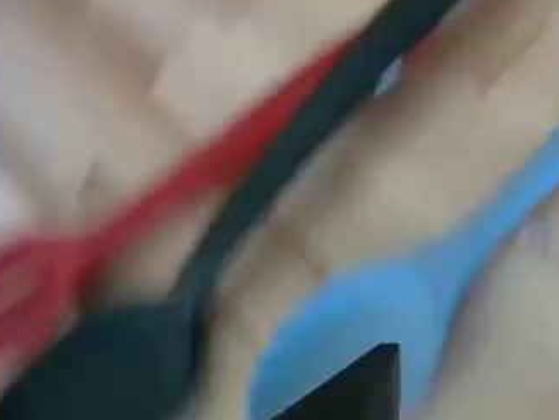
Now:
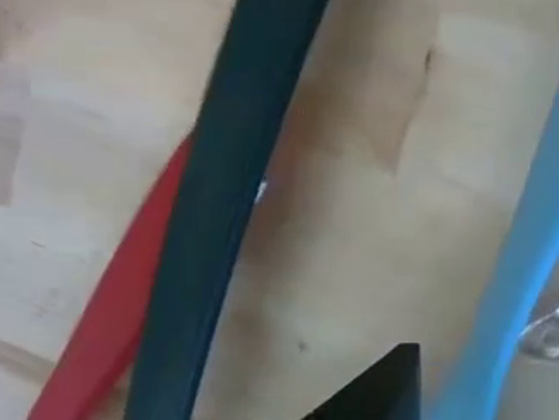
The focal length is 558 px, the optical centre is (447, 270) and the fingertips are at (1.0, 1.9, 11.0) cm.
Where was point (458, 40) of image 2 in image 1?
[557, 31]
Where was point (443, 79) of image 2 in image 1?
[537, 53]
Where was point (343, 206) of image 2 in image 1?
[443, 109]
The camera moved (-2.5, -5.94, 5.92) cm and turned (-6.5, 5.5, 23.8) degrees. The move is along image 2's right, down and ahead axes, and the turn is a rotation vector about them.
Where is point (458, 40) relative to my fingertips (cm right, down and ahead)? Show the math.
In image 1: (557, 31)
Lens distortion: small
Without the rotation = (557, 31) rotated by (6.5, -5.5, -23.8) degrees = (384, -60)
Parallax in y = -60 - 40 = -100 px
Pixels from centre = -60 - 270 = -330 px
Depth = (focal length * move down - pixels from centre * move ahead) / parallax = (558 * (-5.94) - (-330) * 5.92) / (-100) = (-3314.52 - (-1953.6)) / (-100) = -1360.92 / (-100) = 13.6 cm
Right of the camera = (x - centre x) * depth / focal length = (458 - 447) * 13.6 / 558 = 0.3 cm
Down from the camera = (y - centre y) * depth / focal length = (40 - 270) * 13.6 / 558 = -5.6 cm
From the fingertips = (right, down, depth) - fingertips = (0.3, -5.6, 13.6) - (1.0, 1.9, 11.0) = (-0.7, -7.5, 2.6) cm
Between the fingers? no
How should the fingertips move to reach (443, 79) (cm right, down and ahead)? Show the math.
In image 1: (537, 53)
Lens distortion: small
Without the rotation = (537, 53) rotated by (6.5, -5.5, -23.8) degrees = (374, -29)
Parallax in y = -29 - 79 = -108 px
Pixels from centre = -29 - 270 = -299 px
Depth = (focal length * move down - pixels from centre * move ahead) / parallax = (558 * (-5.94) - (-299) * 5.92) / (-108) = (-3314.52 - (-1770.08)) / (-108) = -1544.44 / (-108) = 14.3 cm
Right of the camera = (x - centre x) * depth / focal length = (443 - 447) * 14.3 / 558 = -0.1 cm
Down from the camera = (y - centre y) * depth / focal length = (79 - 270) * 14.3 / 558 = -4.9 cm
From the fingertips = (right, down, depth) - fingertips = (-0.1, -4.9, 14.3) - (1.0, 1.9, 11.0) = (-1.1, -6.8, 3.3) cm
Between the fingers? no
